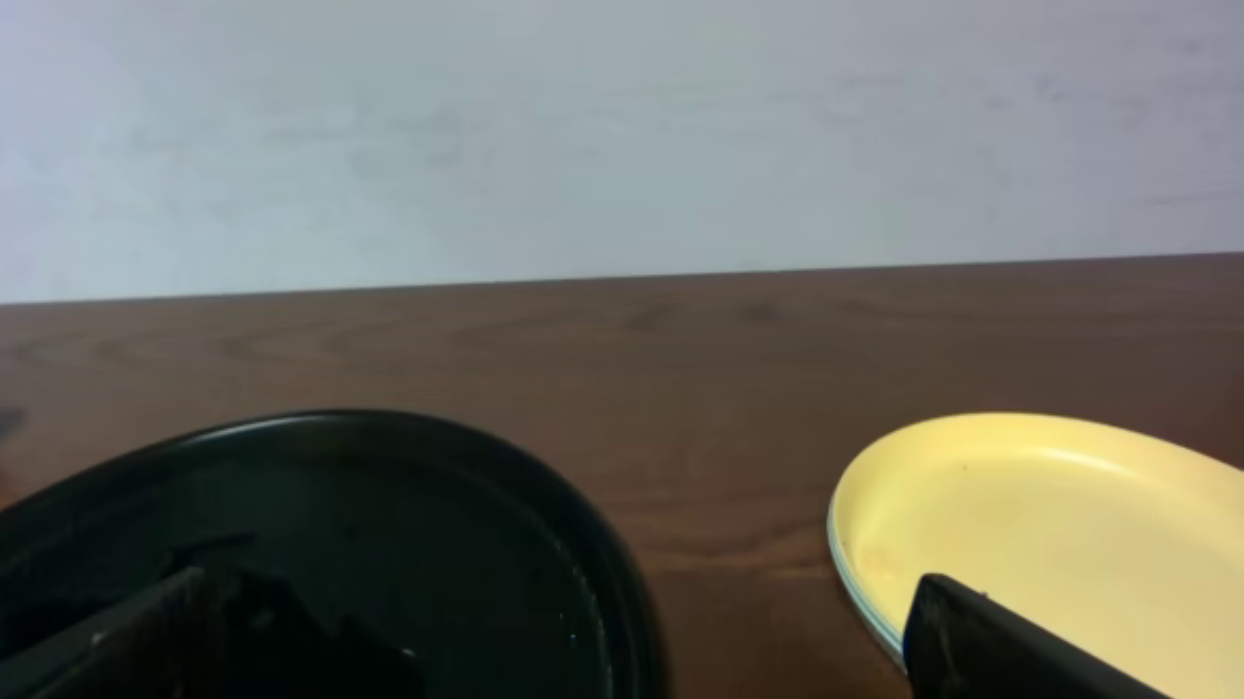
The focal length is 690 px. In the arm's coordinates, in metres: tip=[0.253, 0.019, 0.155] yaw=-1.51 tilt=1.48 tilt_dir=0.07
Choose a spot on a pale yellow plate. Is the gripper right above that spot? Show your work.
Pale yellow plate: pixel (1066, 512)
Spot straight below the gripper: below the image
Offset right in the image ≈ 0.218 m
Offset up in the image ≈ 0.184 m
Image right, in the arm's axes = (cos(yaw), sin(yaw)) = (cos(-1.51), sin(-1.51)) = (0.061, -0.998)
Image up, in the arm's axes = (-sin(yaw), cos(yaw)) = (0.998, 0.061)
Move = offset right × image right + offset up × image up = 0.218 × (0.061, -0.998) + 0.184 × (0.998, 0.061) = (0.197, -0.206) m
New position = tip + move = (0.253, 0.019) + (0.197, -0.206) = (0.450, -0.187) m
Distance to move = √(0.197² + (-0.206)²) = 0.285 m
Lined up (within 0.02 m)? 0.285 ≥ 0.02, so no
